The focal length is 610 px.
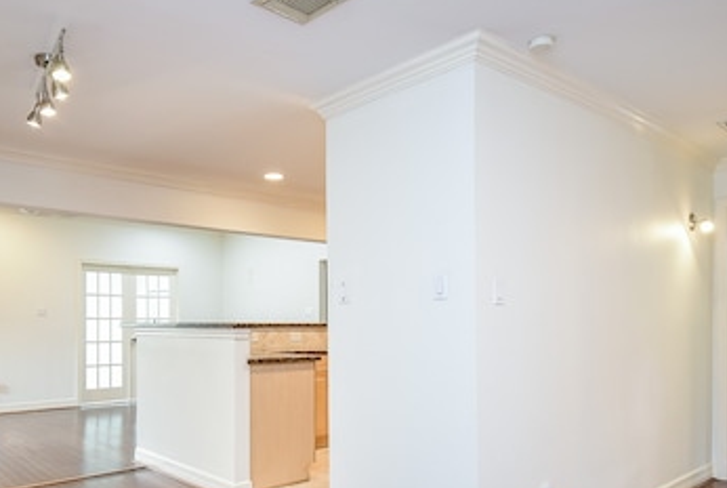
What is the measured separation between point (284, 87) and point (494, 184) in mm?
1195

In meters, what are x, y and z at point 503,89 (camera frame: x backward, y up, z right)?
(-2.92, 0.67, 0.61)

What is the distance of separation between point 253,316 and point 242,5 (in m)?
7.46

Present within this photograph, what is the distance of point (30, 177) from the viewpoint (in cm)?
429

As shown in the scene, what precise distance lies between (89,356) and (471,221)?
730 centimetres

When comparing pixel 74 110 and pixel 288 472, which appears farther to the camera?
pixel 288 472

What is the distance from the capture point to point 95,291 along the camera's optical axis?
8.53 m

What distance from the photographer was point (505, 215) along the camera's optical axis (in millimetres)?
2843

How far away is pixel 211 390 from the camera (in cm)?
419

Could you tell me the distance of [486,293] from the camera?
2698mm

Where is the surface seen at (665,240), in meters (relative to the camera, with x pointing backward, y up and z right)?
(-4.13, -0.01, 1.92)

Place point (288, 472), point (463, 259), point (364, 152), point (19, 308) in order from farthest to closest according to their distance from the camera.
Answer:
1. point (19, 308)
2. point (288, 472)
3. point (364, 152)
4. point (463, 259)

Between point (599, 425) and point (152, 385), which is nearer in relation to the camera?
point (599, 425)

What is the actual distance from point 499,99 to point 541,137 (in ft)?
1.16

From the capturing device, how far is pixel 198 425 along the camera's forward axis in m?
4.28

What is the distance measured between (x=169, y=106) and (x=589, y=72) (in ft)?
7.17

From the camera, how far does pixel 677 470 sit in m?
4.14

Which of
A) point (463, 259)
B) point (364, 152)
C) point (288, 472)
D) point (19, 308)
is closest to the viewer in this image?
point (463, 259)

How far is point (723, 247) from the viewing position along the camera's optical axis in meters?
4.76

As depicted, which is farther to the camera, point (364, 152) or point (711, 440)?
point (711, 440)

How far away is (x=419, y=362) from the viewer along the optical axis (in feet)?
9.33

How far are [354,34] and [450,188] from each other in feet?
2.51

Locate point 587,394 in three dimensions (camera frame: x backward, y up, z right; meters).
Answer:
(-3.26, -0.81, 1.17)
